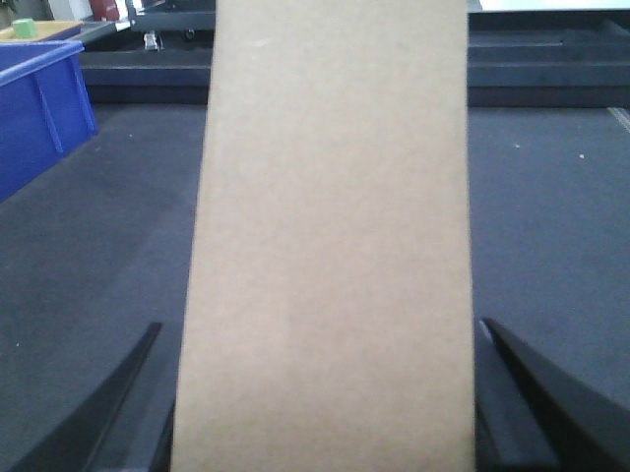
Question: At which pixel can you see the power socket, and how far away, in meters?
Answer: There isn't a power socket in this view.

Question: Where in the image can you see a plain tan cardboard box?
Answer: (335, 196)

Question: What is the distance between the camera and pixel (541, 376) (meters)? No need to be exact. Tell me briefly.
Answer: Pixel (541, 376) has a depth from the camera of 0.08m.

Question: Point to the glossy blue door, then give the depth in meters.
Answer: I'd need a view that shows the glossy blue door, and this one doesn't.

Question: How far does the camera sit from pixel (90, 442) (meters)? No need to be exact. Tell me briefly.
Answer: The camera depth at pixel (90, 442) is 0.07m.

